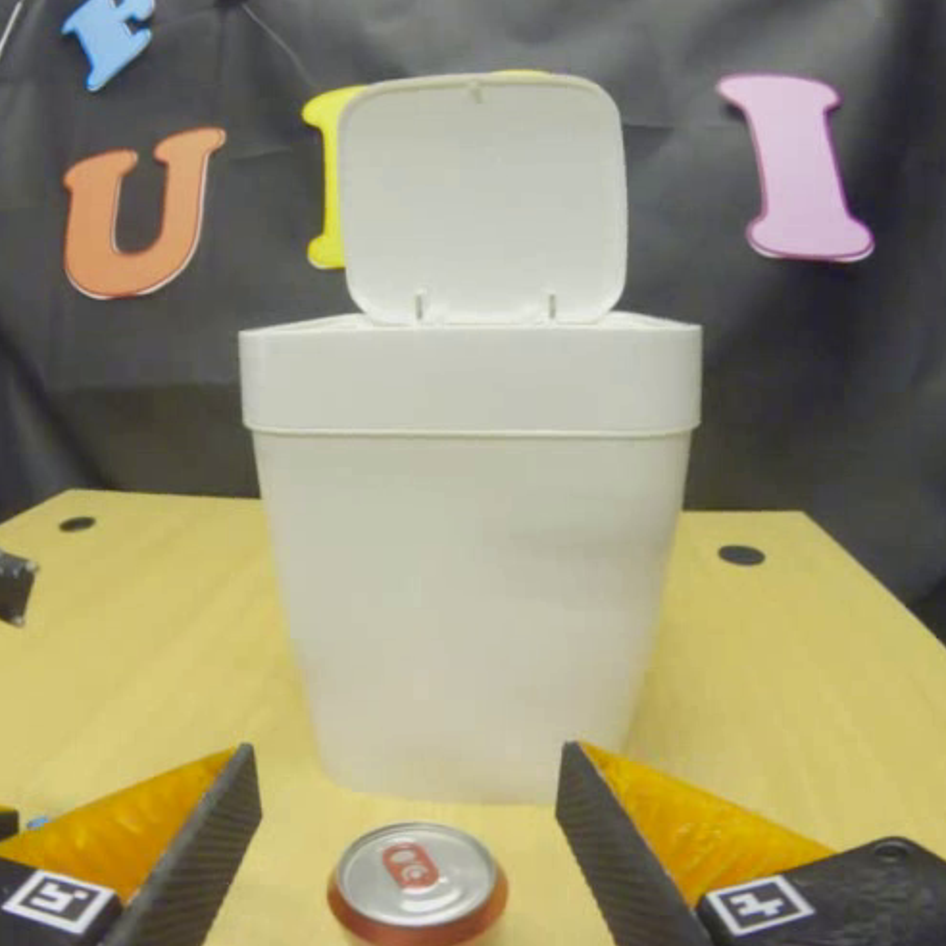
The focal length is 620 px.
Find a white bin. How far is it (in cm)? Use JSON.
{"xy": [472, 566], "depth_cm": 25.7}
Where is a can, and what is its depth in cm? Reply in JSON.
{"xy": [416, 906], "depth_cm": 15.5}
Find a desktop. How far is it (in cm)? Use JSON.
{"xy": [839, 700], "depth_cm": 35.9}
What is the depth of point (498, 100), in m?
0.327
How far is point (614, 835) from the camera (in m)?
0.100
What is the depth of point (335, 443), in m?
0.246
